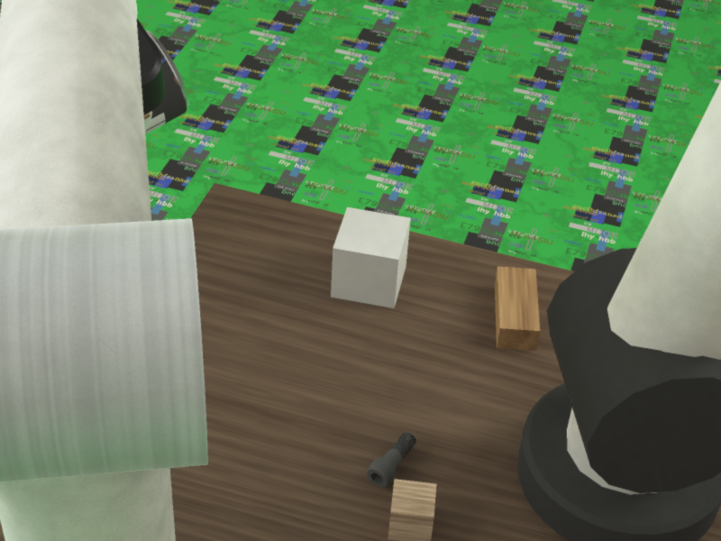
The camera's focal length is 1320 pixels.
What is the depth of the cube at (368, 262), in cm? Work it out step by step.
Real size ≈ 7.3 cm
Endpoints: (361, 302), (377, 212)
Size in pixels = √((377 − 361)² + (302 − 212)²) = 91 px
Distance = focal length × real size ÷ size in pixels = 1320 × 7.3 ÷ 91 = 105.9 cm
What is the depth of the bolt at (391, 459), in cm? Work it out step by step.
Real size ≈ 4.6 cm
Endpoints: (372, 483), (413, 434)
Size in pixels = √((413 − 372)² + (483 − 434)²) = 64 px
Distance = focal length × real size ÷ size in pixels = 1320 × 4.6 ÷ 64 = 94.9 cm
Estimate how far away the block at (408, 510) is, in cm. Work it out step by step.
Real size ≈ 2.8 cm
Endpoints: (391, 509), (434, 513)
Size in pixels = √((434 − 391)² + (513 − 509)²) = 43 px
Distance = focal length × real size ÷ size in pixels = 1320 × 2.8 ÷ 43 = 86.0 cm
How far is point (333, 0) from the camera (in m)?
3.102
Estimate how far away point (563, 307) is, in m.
0.868
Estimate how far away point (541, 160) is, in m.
2.673
